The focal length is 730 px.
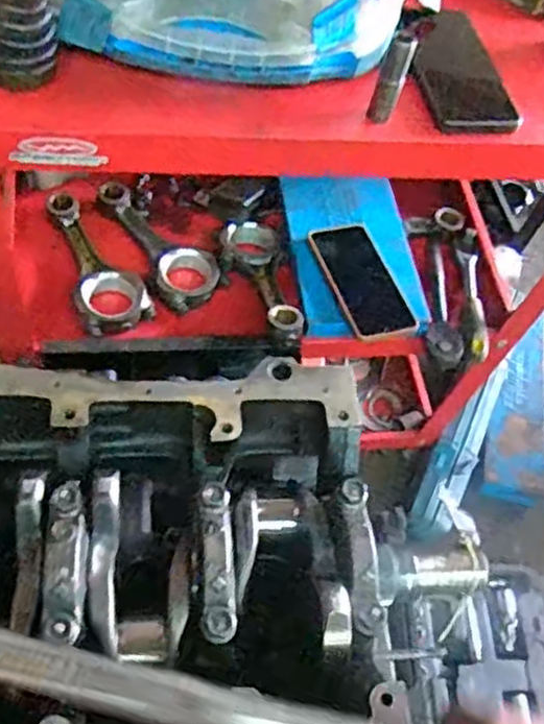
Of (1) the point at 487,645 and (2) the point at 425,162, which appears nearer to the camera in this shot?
(2) the point at 425,162

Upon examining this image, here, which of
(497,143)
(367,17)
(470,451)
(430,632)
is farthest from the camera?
(470,451)

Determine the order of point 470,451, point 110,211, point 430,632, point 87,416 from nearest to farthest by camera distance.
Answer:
1. point 87,416
2. point 110,211
3. point 430,632
4. point 470,451

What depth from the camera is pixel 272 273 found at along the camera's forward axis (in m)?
0.942

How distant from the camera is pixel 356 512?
51.8 cm

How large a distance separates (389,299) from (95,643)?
558 millimetres

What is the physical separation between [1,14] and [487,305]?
2.237 feet

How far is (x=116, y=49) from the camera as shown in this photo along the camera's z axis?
0.583 m

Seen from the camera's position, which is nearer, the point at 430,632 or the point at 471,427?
the point at 430,632

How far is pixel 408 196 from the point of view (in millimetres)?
1101

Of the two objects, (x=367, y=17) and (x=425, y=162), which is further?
(x=425, y=162)

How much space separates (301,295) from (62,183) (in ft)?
1.233

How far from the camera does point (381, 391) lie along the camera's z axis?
129.7cm

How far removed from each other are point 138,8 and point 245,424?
1.079 feet

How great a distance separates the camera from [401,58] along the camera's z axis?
23.32 inches

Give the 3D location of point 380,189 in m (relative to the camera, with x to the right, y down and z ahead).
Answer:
(0.146, -0.233, 1.014)

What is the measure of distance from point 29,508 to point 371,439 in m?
0.763

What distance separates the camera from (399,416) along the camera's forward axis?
1.263m

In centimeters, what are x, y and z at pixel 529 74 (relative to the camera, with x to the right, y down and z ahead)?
(24.5, -27.3, 72.2)

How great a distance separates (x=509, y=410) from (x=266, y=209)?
623 millimetres

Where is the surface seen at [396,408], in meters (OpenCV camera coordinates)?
(0.214, 0.081, 1.274)

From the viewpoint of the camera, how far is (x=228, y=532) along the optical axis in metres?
0.497

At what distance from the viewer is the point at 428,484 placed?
46.67 inches
